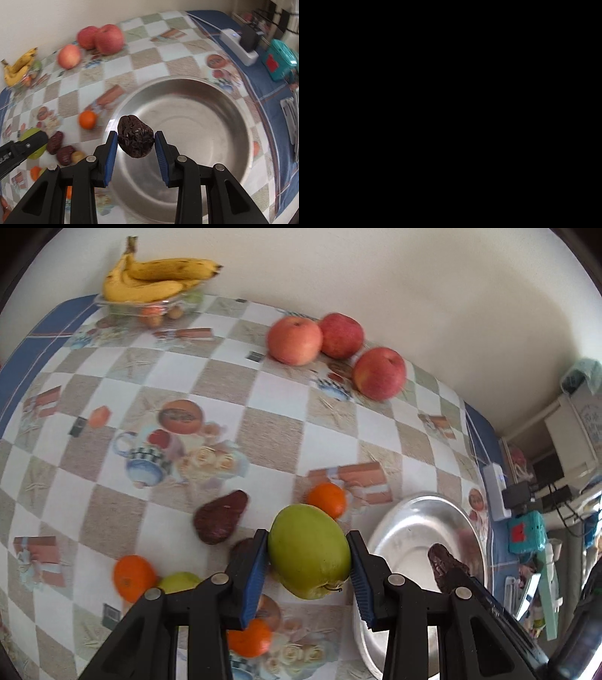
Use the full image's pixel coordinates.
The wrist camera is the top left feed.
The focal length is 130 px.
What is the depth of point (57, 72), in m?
0.34
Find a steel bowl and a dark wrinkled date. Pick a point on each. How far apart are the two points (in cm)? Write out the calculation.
Steel bowl: pixel (198, 125), depth: about 19.1 cm
Dark wrinkled date: pixel (135, 139), depth: about 11.3 cm
Gap across the image: about 10.4 cm
Depth gap = 19.1 - 11.3 = 7.8 cm
Distance = sqrt(gap across the image^2 + depth gap^2) = sqrt(10.4^2 + 7.8^2) = 13.0 cm
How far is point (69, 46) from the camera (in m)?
0.29
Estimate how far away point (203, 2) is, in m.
0.33
